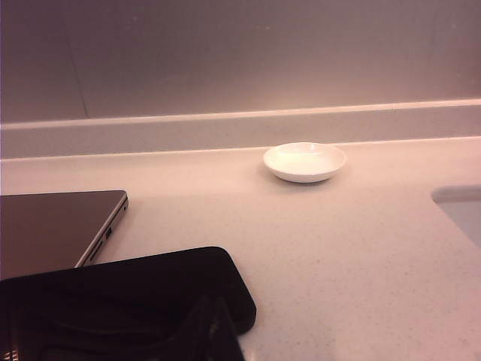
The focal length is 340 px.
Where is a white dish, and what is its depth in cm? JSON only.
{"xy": [304, 161], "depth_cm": 44.2}
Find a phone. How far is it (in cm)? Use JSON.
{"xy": [124, 301], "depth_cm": 23.2}
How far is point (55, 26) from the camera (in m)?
0.462
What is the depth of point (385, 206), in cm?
34.6
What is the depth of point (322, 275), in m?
0.259
